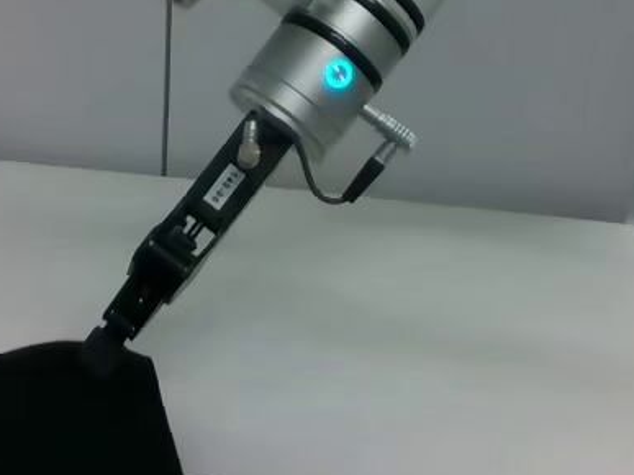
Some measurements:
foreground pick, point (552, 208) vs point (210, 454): point (210, 454)
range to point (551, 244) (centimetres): 74.3
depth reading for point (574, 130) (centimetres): 80.6
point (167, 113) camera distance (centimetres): 82.8
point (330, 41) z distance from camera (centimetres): 44.4
